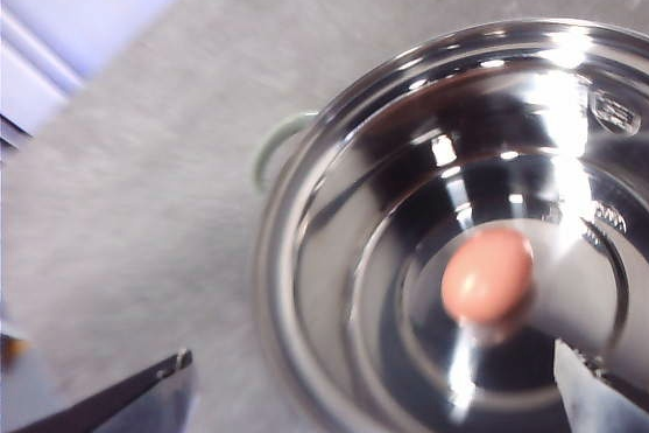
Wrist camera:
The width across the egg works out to 48 mm.
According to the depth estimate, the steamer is 302 mm from the camera.
